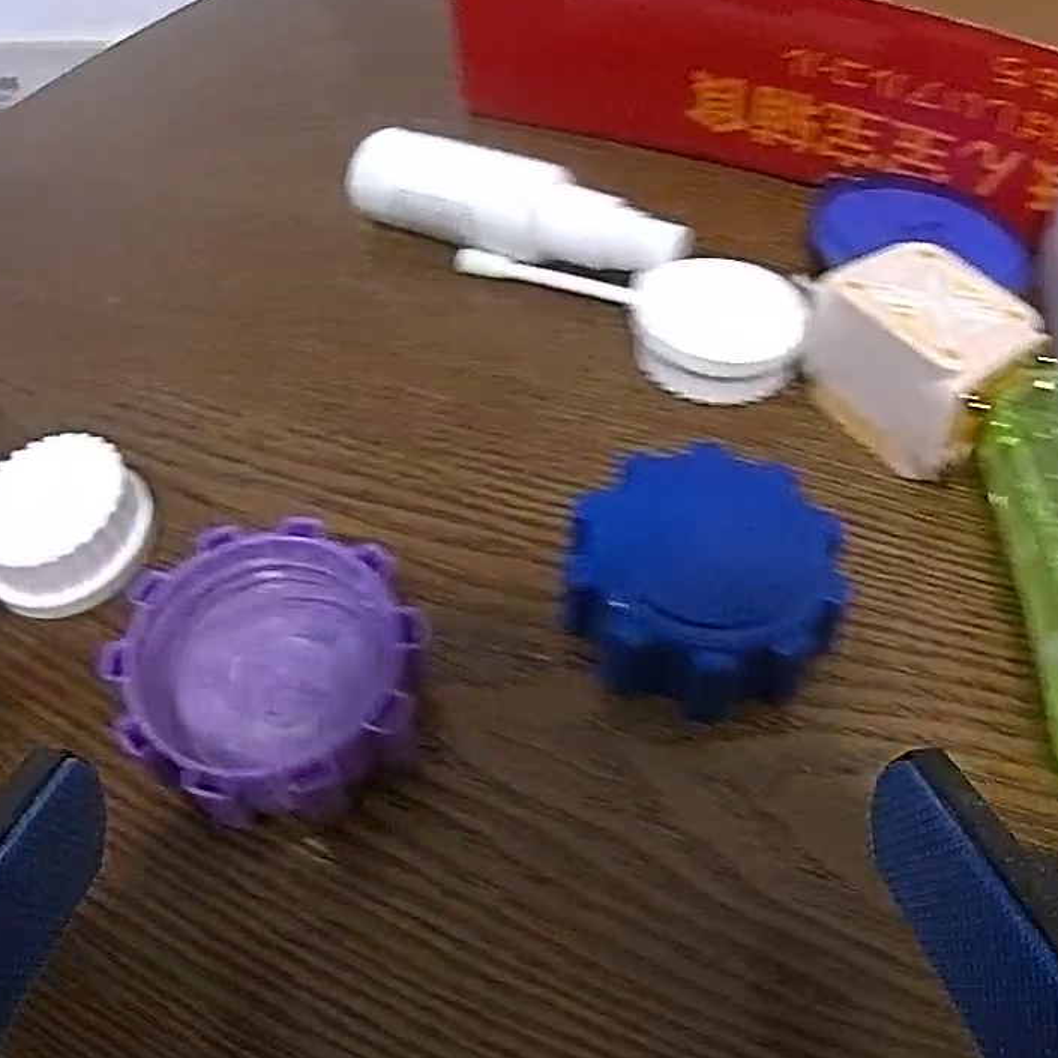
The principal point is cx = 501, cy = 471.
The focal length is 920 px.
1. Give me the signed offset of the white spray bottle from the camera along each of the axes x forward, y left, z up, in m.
0.233, 0.000, 0.073
